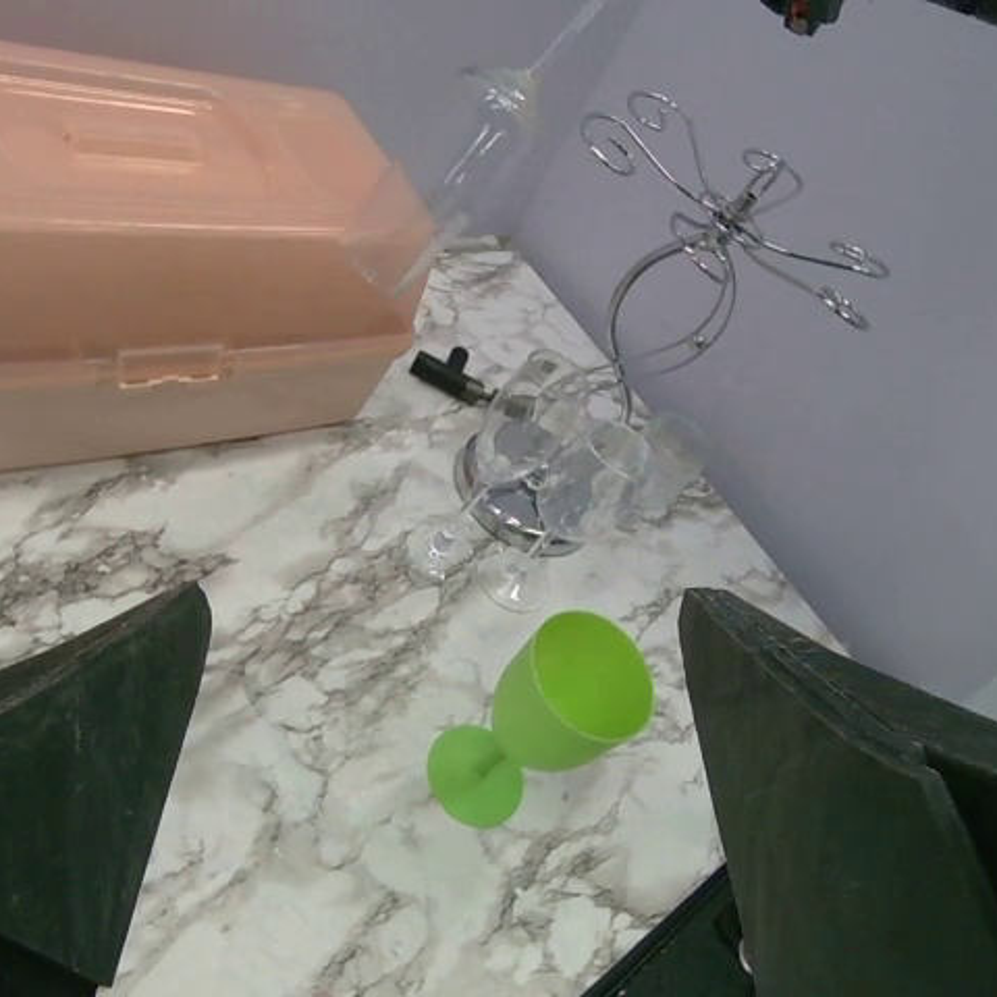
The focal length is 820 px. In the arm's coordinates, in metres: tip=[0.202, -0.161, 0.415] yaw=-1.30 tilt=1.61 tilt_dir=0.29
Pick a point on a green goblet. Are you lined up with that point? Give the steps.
Green goblet: at (605, 684)
Where the gripper would land, going straight down: below the picture
Offset right in the picture ~ 0.213 m
Offset up in the picture ~ 0.175 m
Picture right, in the arm's axes = (cos(yaw), sin(yaw)) = (cos(-1.30), sin(-1.30)) = (0.267, -0.964)
Picture up, in the arm's axes = (-sin(yaw), cos(yaw)) = (0.964, 0.267)
Move = offset right * picture right + offset up * picture up = 0.213 * (0.267, -0.964) + 0.175 * (0.964, 0.267) = (0.226, -0.159) m
Target = tip + move = (0.202, -0.161) + (0.226, -0.159) = (0.428, -0.320) m
Length of the move = sqrt(0.226**2 + (-0.159)**2) = 0.276 m
Lined up (within 0.02 m)? 0.276 >= 0.02, so no
